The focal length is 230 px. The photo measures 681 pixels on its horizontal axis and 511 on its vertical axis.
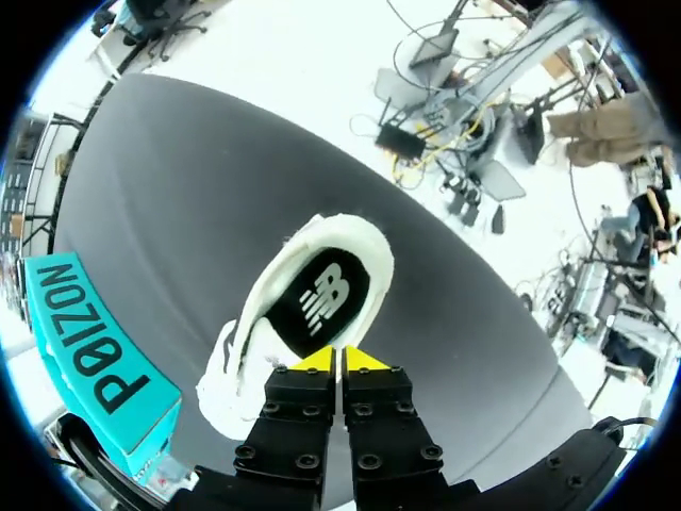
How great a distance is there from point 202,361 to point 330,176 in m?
0.272

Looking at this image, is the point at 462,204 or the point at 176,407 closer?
the point at 176,407

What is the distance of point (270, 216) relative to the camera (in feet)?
0.709

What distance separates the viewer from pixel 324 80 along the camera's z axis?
0.881 m

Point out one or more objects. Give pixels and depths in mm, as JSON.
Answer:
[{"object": "black insole", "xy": [319, 298], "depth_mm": 183}, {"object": "white low-top sneaker", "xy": [361, 241], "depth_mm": 110}]

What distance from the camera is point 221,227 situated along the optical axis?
21.5 cm

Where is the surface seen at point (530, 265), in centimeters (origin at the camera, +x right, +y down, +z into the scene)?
(114.9, 2.7, 101.1)

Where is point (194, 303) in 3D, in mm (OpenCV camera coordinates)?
(-174, 51, 222)

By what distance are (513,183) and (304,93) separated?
1045 millimetres

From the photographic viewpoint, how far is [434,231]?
0.222 meters

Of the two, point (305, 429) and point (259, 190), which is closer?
point (305, 429)

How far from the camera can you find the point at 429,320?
0.754 feet

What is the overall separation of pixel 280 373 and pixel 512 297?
292 millimetres

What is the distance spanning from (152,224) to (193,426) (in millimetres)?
330

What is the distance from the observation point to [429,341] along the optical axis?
0.761ft

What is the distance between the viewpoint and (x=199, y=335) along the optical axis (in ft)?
0.740

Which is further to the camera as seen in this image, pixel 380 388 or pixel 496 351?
pixel 496 351

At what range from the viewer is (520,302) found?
0.766 feet
